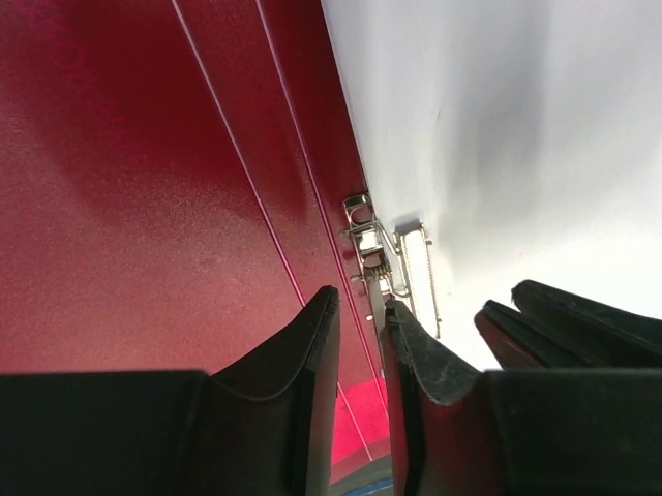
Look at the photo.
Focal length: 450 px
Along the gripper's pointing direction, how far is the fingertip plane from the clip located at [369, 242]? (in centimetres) 2.5 centimeters
